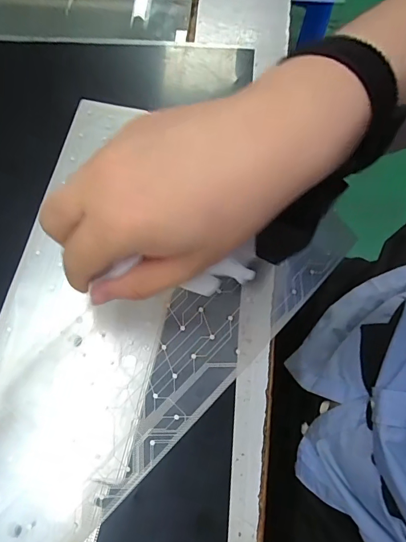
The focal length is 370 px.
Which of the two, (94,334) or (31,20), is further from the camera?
(31,20)

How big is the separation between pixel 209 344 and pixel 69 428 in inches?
4.34

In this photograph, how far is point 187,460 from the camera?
22.0cm

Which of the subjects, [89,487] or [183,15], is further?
[183,15]

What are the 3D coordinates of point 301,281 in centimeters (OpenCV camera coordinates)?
(6.6, 1.5, 28.6)

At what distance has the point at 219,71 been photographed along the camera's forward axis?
372 mm

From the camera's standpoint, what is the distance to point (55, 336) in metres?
0.239

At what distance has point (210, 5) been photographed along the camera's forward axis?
38.6 cm

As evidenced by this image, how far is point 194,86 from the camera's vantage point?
0.383 m

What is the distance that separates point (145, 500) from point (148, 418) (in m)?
0.051

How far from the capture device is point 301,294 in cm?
28.0

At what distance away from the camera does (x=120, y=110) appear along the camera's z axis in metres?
0.322

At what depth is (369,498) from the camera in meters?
0.364

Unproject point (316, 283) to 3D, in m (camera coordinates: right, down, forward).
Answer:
(0.077, 0.016, 0.290)

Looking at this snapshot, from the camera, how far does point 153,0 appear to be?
0.380m

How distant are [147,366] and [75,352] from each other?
0.052 m

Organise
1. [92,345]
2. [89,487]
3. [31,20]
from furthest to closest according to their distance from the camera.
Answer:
[31,20] > [92,345] > [89,487]

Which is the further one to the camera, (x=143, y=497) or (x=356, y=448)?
(x=356, y=448)

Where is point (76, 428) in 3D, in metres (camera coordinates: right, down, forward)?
(-0.085, 0.107, 0.218)

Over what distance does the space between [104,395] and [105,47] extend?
0.302 meters

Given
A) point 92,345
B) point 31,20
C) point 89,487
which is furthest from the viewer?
point 31,20

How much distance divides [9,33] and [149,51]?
0.126 m

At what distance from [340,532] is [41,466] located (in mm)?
338
